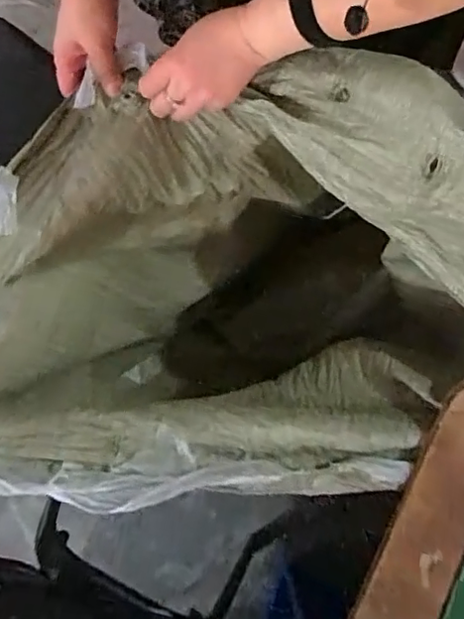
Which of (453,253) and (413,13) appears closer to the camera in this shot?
(413,13)

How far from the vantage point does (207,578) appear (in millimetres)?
1231

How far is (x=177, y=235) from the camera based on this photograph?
0.662m

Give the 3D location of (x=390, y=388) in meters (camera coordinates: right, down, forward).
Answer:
(0.158, 0.069, 0.596)

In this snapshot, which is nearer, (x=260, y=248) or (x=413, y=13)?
(x=413, y=13)

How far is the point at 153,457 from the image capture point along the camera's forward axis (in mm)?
543

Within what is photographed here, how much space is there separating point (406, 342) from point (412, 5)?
498 millimetres

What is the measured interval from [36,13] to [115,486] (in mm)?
1328

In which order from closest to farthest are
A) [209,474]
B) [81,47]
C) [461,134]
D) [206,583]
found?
[461,134] < [81,47] < [209,474] < [206,583]

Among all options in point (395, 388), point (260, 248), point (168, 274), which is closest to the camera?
point (395, 388)

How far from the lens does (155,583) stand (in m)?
1.223

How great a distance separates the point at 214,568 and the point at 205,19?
42.21 inches

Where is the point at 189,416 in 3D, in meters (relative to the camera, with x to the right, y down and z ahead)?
(-0.039, 0.089, 0.559)

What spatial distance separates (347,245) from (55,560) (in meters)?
0.577

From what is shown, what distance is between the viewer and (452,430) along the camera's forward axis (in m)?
0.527

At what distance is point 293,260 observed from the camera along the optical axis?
90.5 cm

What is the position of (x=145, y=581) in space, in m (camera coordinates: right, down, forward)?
(-0.165, 0.485, 1.226)

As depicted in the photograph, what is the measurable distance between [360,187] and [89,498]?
0.347 metres

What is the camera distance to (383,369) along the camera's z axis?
23.91 inches

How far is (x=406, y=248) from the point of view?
0.506 meters

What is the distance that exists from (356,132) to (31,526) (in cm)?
109.6

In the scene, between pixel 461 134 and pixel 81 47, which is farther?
pixel 81 47

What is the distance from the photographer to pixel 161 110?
489 mm
